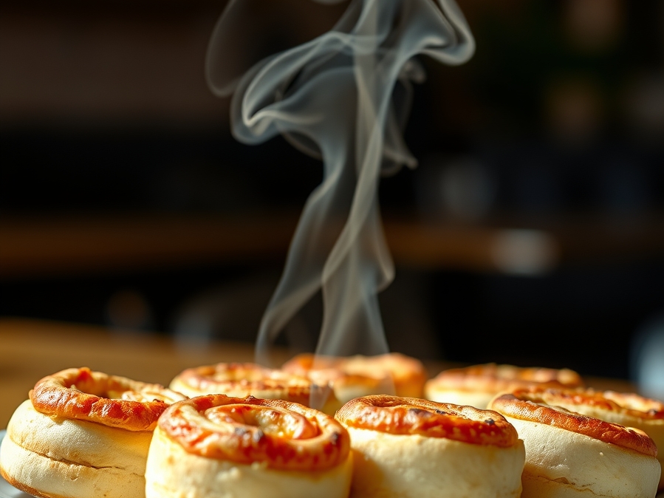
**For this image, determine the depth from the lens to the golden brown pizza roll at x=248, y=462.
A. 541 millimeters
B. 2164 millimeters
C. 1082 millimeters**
A

